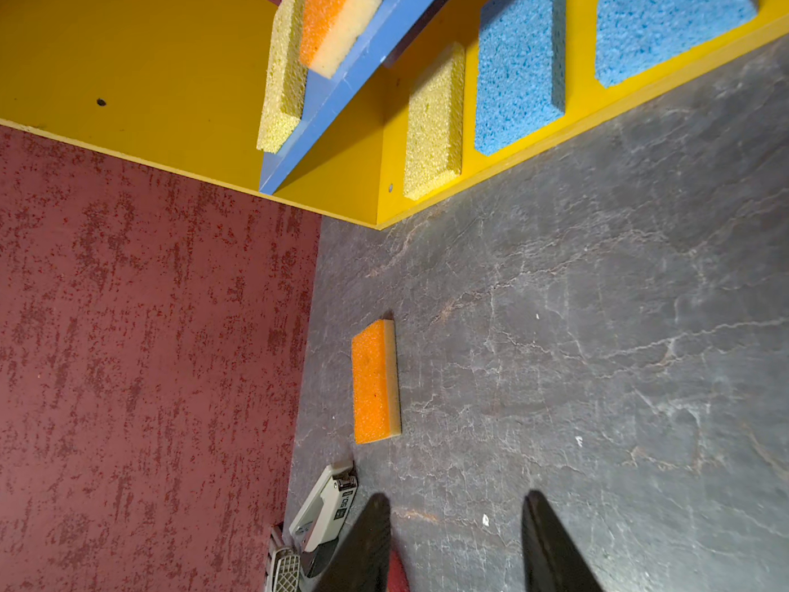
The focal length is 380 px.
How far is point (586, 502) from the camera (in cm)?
22.3
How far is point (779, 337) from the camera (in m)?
0.164
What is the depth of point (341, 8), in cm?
18.9
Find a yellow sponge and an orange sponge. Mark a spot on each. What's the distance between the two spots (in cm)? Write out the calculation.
Yellow sponge: pixel (435, 104), depth ≈ 35.9 cm
Orange sponge: pixel (375, 344), depth ≈ 41.7 cm
Gap in the image plane ≈ 22.8 cm
Depth gap = 41.7 − 35.9 = 5.8 cm
Distance = √(gap in the image plane² + depth gap²) = √(22.8² + 5.8²) = 23.5 cm
